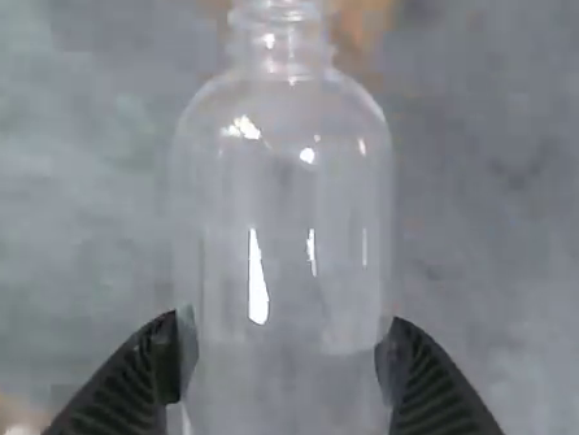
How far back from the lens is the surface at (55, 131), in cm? 22.8cm
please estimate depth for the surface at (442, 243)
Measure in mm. 250mm
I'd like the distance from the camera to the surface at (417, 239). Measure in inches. 9.8in
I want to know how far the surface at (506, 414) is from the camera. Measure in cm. 27.1cm
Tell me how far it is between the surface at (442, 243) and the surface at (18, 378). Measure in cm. 18.6cm
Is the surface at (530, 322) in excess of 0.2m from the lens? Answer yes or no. yes
